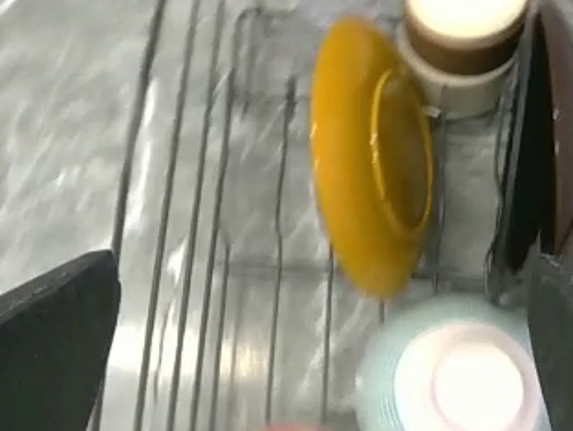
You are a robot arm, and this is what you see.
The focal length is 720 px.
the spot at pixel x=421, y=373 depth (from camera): 14 inches
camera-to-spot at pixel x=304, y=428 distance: 16 inches
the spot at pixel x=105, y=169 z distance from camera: 19 inches
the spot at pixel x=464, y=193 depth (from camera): 18 inches
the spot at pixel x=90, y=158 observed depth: 19 inches
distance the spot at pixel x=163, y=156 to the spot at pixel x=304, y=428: 8 inches
